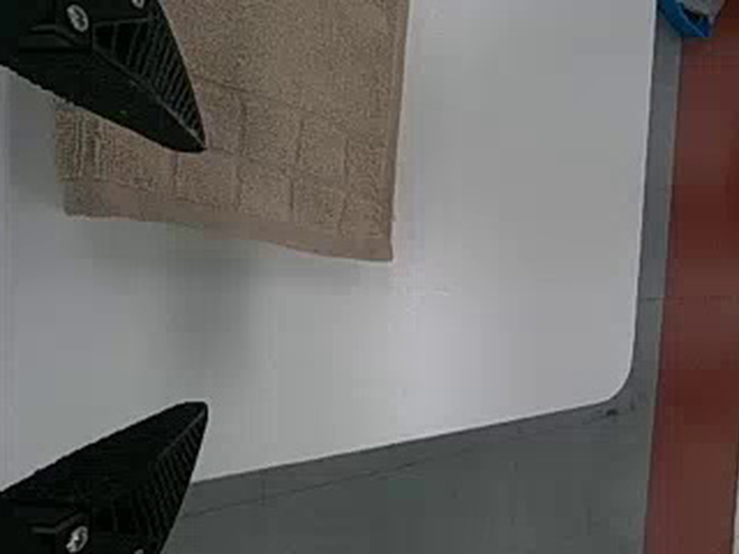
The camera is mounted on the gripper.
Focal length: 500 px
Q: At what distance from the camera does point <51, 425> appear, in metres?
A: 0.225
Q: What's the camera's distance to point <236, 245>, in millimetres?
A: 258
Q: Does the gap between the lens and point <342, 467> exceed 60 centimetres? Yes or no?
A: yes
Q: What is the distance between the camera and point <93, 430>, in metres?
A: 0.233
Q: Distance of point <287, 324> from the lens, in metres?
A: 0.275
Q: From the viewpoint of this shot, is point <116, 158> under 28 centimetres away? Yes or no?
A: yes
